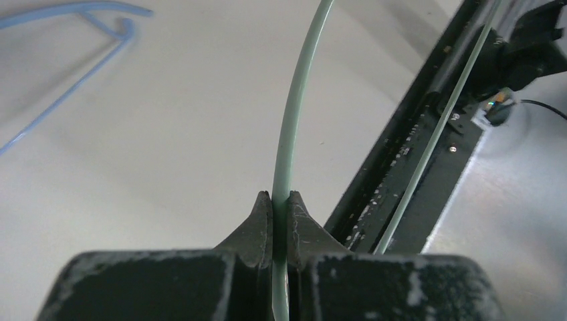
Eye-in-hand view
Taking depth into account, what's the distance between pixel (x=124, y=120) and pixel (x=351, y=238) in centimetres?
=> 34.1 cm
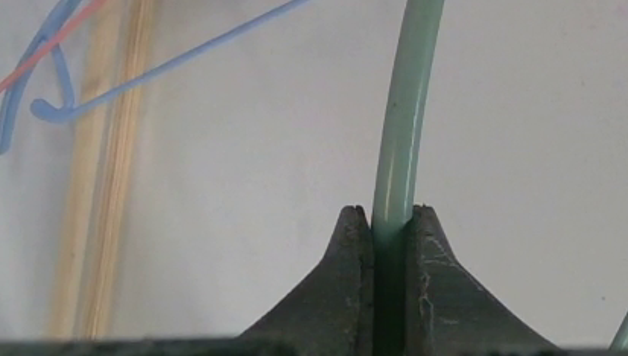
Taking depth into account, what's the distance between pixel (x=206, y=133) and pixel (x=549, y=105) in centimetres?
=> 22.8 cm
